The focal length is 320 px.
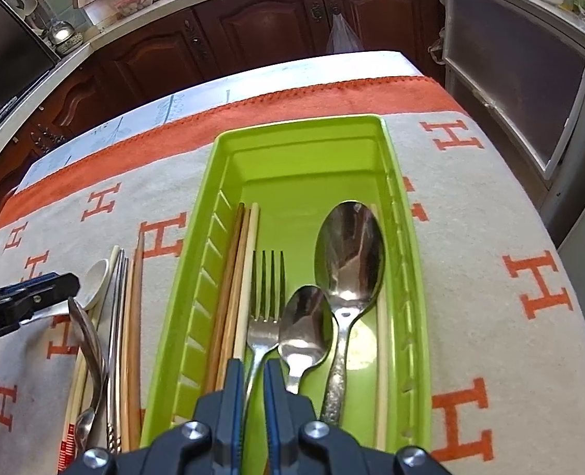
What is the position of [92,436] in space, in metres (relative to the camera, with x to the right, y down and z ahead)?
(-0.129, 0.127, 0.145)

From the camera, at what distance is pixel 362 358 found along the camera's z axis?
0.507 feet

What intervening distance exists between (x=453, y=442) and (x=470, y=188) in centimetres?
17.3

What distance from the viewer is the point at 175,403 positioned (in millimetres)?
126

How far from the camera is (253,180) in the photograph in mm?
247

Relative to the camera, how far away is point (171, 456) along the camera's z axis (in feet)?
0.19

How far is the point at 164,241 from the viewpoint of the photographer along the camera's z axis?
0.765 feet

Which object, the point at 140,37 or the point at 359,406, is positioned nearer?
the point at 359,406

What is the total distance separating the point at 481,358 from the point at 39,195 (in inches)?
20.82

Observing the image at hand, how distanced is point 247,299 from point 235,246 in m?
0.04

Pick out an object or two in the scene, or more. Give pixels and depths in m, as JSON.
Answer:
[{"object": "tray", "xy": [401, 240], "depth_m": 0.158}, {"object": "large spoon", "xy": [349, 261], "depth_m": 0.166}, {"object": "steel fork", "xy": [266, 302], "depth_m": 0.182}, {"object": "small spoon", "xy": [303, 333], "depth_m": 0.156}]

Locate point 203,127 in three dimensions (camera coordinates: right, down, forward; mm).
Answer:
(-93, -124, 325)

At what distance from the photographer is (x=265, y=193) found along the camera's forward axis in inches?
9.35

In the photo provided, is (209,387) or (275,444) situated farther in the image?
(209,387)

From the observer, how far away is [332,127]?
213mm

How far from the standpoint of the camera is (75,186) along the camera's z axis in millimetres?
328

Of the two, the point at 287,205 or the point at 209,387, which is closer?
the point at 209,387

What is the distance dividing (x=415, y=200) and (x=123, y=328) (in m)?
0.22
